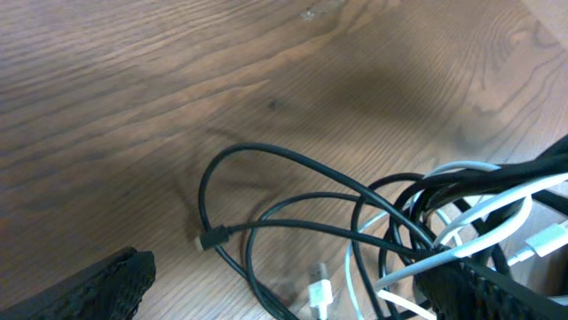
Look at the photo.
[request] Is the small plug at (214, 238) to the gripper's left or to its right?
Options: left | right
[reply] left
[request] How much approach distance remains between the fingertips and the small plug at (214, 238)?
Options: 0.089 metres | 0.186 metres | 0.388 metres
[reply] 0.089 metres
